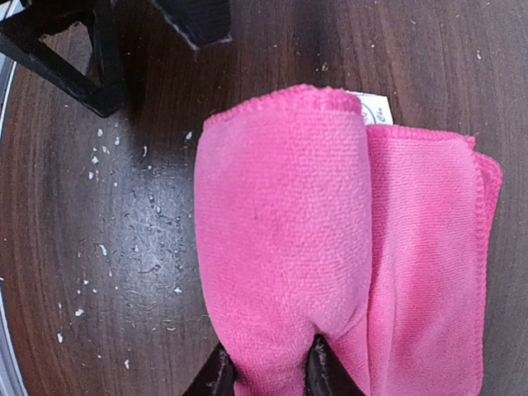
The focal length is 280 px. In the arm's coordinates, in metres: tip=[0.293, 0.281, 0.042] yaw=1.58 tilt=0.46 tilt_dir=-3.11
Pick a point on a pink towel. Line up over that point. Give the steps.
Pink towel: pixel (343, 230)
Spot straight below the gripper: (272, 346)
Error right in the picture ≈ 0.020 m
Error up in the picture ≈ 0.044 m
Picture right, in the arm's axes = (cos(yaw), sin(yaw)) = (cos(1.58), sin(1.58)) = (-0.009, 1.000)
Picture up, in the arm's axes = (-sin(yaw), cos(yaw)) = (-1.000, -0.009)
Move = error right × picture right + error up × picture up = 0.020 × (-0.009, 1.000) + 0.044 × (-1.000, -0.009) = (-0.044, 0.020) m
New position = tip + move = (0.293, 0.281) + (-0.044, 0.020) = (0.249, 0.301) m
Distance to move = √((-0.044)² + 0.020²) = 0.048 m
Lined up to begin with (within 0.02 m)? 0.048 ≥ 0.02, so no
